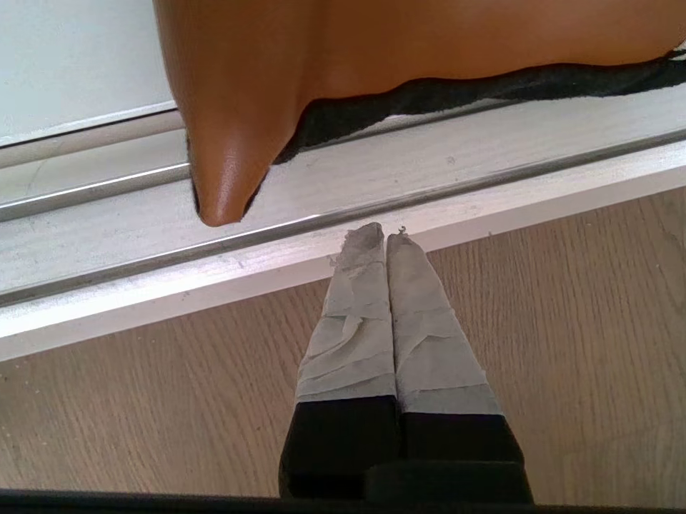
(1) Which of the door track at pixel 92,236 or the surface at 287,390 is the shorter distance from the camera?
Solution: the door track at pixel 92,236
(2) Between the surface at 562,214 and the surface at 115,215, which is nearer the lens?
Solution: the surface at 115,215
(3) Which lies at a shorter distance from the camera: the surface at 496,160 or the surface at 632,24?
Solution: the surface at 632,24
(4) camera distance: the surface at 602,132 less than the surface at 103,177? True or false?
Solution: false
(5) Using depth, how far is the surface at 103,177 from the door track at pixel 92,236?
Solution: 30 mm
